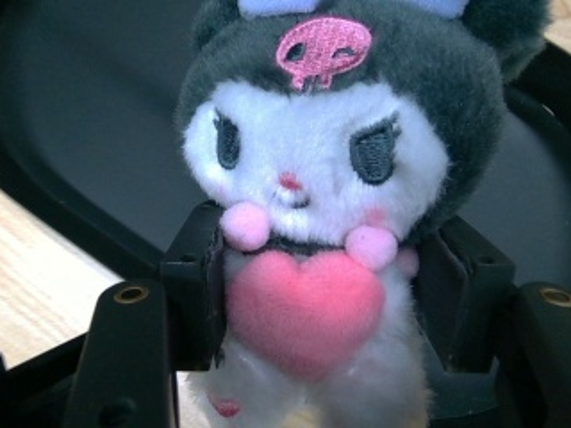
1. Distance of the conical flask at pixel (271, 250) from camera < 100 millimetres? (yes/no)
No conical flask in view.
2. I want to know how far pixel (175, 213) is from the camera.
Approximately 169 millimetres.
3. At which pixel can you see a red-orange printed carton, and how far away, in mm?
No red-orange printed carton in view.
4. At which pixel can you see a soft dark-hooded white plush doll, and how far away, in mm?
(314, 179), 64 millimetres
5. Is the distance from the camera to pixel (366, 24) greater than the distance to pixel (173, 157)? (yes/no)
No.
